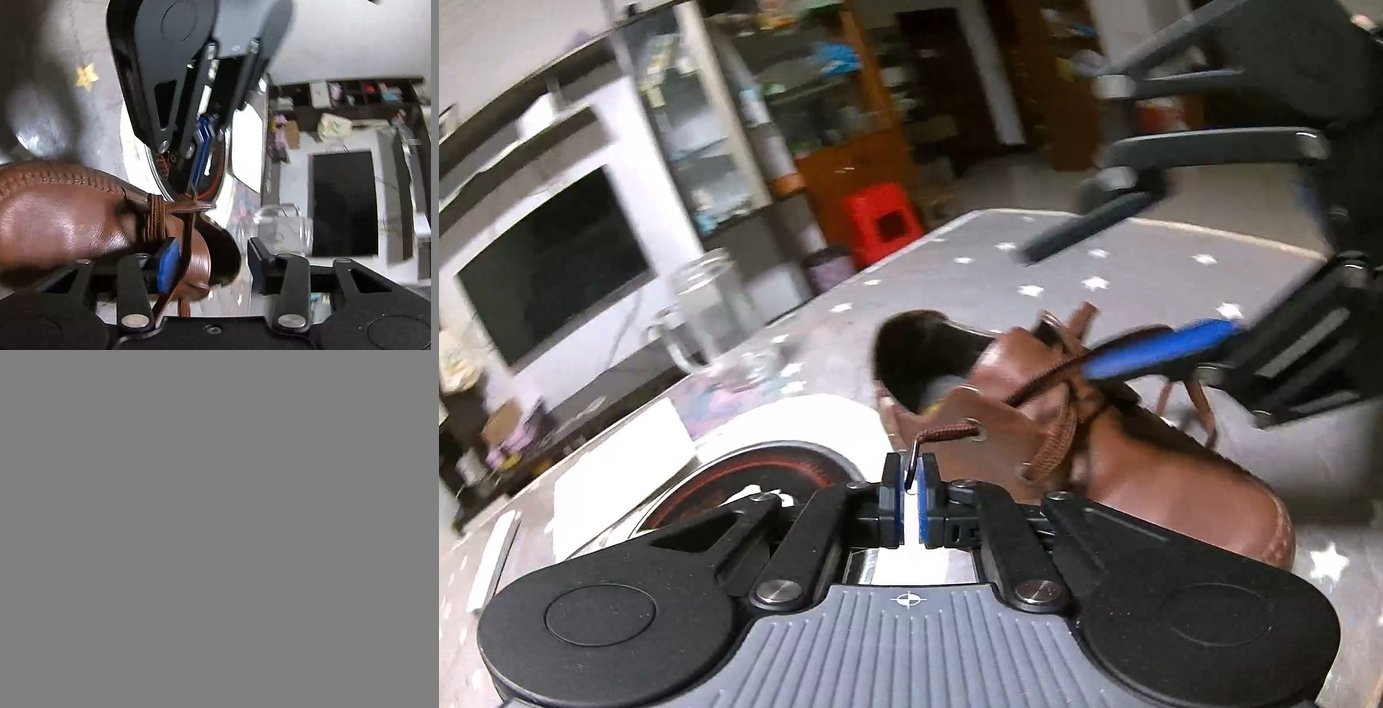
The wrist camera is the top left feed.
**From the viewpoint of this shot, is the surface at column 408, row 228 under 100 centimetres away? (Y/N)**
N.

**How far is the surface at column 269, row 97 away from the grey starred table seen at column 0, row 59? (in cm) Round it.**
269

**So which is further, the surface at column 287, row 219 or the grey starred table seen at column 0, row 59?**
surface at column 287, row 219

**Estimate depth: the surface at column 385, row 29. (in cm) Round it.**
172

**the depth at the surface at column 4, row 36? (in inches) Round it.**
4

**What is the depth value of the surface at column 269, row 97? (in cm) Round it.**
260

